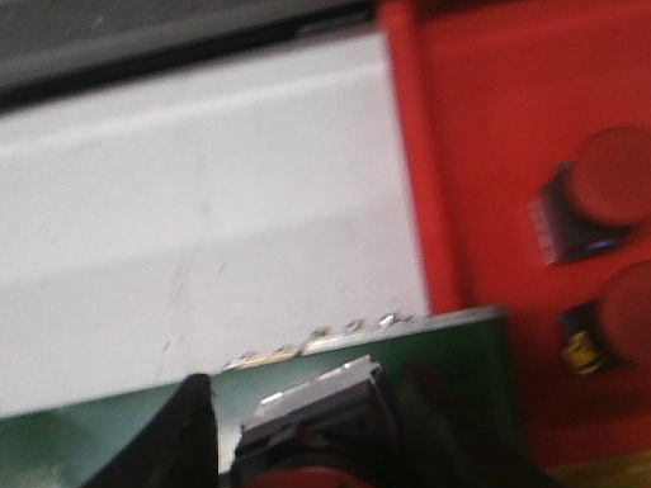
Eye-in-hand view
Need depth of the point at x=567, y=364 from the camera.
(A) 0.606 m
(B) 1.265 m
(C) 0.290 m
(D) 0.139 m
C

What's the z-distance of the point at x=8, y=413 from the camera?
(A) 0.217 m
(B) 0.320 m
B

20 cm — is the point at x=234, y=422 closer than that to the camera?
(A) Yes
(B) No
B

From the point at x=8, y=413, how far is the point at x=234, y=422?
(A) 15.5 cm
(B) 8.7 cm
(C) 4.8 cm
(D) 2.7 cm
A

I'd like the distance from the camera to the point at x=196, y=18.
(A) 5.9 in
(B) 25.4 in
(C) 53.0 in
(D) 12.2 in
D

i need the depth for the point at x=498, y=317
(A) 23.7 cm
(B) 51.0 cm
A

